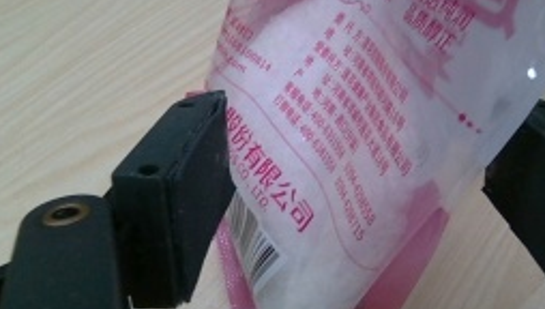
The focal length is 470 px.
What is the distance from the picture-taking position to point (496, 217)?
0.176 metres

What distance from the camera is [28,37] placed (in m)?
0.307

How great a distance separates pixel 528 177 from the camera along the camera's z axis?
8.1cm

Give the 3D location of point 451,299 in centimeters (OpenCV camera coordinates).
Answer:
(6.3, 5.1, 16.0)

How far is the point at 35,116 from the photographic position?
0.840 feet

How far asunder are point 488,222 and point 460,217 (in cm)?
1.1

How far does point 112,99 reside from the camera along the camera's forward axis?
256 mm

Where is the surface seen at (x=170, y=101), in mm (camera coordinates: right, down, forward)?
(-52, -28, 248)

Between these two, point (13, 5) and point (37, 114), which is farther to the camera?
point (13, 5)

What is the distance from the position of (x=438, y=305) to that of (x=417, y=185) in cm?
10.2

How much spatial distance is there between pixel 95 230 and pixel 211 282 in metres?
0.116

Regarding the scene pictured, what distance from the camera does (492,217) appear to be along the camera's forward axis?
0.177m

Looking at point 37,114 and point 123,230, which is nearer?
point 123,230

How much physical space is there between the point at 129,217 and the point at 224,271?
0.108m

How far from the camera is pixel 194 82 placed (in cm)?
25.6

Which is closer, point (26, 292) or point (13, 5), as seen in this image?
point (26, 292)

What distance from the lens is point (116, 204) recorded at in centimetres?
7.7

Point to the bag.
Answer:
[380, 84]
